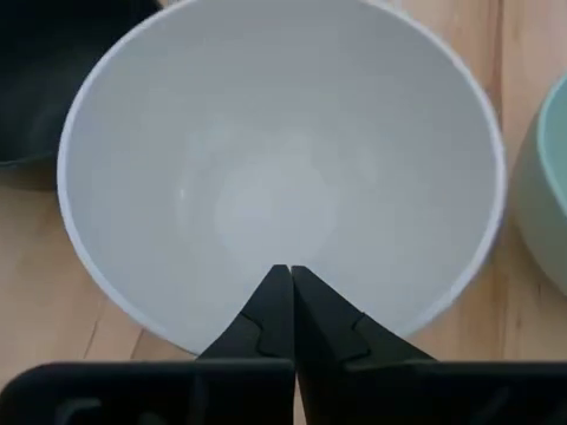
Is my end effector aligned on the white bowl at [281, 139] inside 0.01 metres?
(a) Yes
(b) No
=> b
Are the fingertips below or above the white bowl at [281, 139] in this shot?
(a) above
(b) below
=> b
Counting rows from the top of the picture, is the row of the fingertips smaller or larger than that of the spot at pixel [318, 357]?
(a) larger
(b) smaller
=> b
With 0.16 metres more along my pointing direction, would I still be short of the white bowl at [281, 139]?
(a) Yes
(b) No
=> b
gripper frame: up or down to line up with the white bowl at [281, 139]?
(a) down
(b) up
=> b
